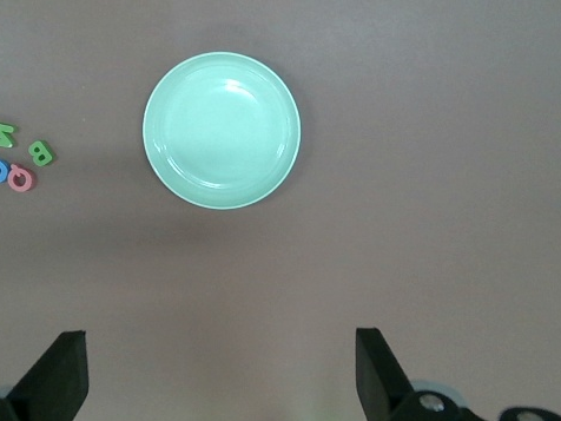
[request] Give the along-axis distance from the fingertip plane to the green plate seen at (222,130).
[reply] 44.1 cm.
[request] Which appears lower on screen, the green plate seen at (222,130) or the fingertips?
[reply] The fingertips.
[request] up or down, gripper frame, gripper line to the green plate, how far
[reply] Up 6.3 cm.
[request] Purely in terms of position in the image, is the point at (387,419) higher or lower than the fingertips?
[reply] Lower.
